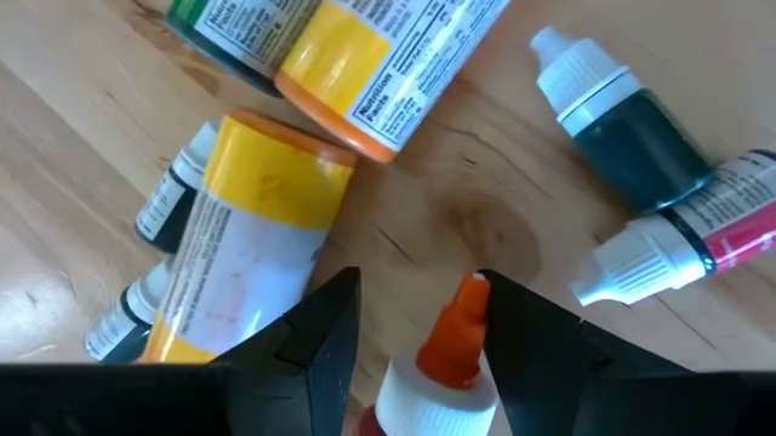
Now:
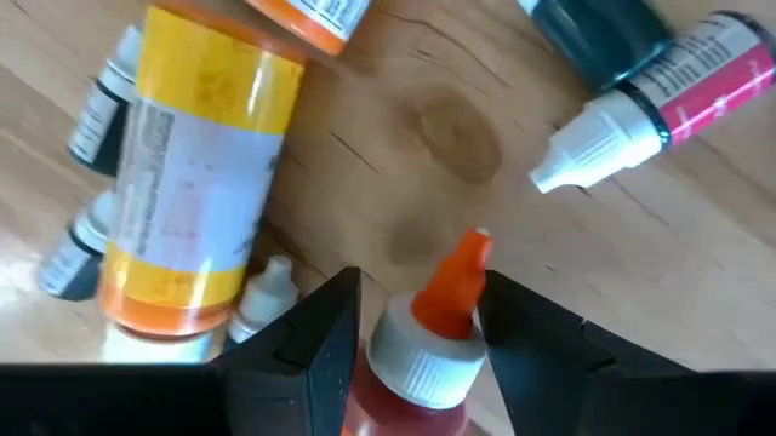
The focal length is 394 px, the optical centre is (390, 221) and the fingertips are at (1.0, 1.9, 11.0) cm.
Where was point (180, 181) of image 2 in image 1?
[228, 269]
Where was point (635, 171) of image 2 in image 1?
[682, 292]
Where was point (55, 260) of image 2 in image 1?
[103, 326]
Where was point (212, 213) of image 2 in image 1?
[254, 300]
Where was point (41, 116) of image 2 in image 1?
[116, 192]
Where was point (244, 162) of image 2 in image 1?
[289, 253]
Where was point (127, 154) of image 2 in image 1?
[187, 238]
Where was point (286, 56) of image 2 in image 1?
[340, 162]
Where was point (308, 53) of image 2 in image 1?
[360, 159]
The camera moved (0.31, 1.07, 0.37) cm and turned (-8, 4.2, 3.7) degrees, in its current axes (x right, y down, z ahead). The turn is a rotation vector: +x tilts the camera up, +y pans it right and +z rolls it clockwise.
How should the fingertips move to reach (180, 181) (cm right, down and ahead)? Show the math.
Match in image 1: (228, 269)
Lens distortion: small
With the camera's turn undone = (228, 269) rotated by (8, -4.2, -3.7) degrees = (197, 226)
Disparity in y = 226 - 181 = 45 px
Pixels from centre = 226 - 221 = 5 px
Depth = (focal length × move down - pixels from centre × move ahead) / disparity = (394 × 1.07 - 5 × 0.37) / 45 = (421.58 - 1.85) / 45 = 419.73 / 45 = 9.3 cm
Right of the camera = (x - centre x) × depth / focal length = (180 - 390) × 9.3 / 394 = -5.0 cm
Down from the camera = (y - centre y) × depth / focal length = (181 - 221) × 9.3 / 394 = -0.9 cm
From the fingertips = (right, down, depth) - fingertips = (-5.0, -0.9, 9.3) - (1.0, 1.9, 11.0) = (-6.0, -2.8, -1.7) cm
Would closing now pinch that exact spot? no
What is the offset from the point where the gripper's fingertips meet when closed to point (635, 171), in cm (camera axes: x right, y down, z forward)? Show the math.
Match in image 1: (682, 292)
Lens distortion: small
With the camera's turn undone = (682, 292) rotated by (8, -4.2, -3.7) degrees = (638, 217)
Disparity in y = 217 - 171 = 46 px
Pixels from centre = 217 - 221 = -4 px
Depth = (focal length × move down - pixels from centre × move ahead) / disparity = (394 × 1.07 - (-4) × 0.37) / 46 = (421.58 - (-1.48)) / 46 = 423.06 / 46 = 9.2 cm
Right of the camera = (x - centre x) × depth / focal length = (635 - 390) × 9.2 / 394 = 5.7 cm
Down from the camera = (y - centre y) × depth / focal length = (171 - 221) × 9.2 / 394 = -1.2 cm
From the fingertips = (right, down, depth) - fingertips = (5.7, -1.2, 9.2) - (1.0, 1.9, 11.0) = (4.7, -3.1, -1.8) cm
Would closing now pinch that exact spot? no
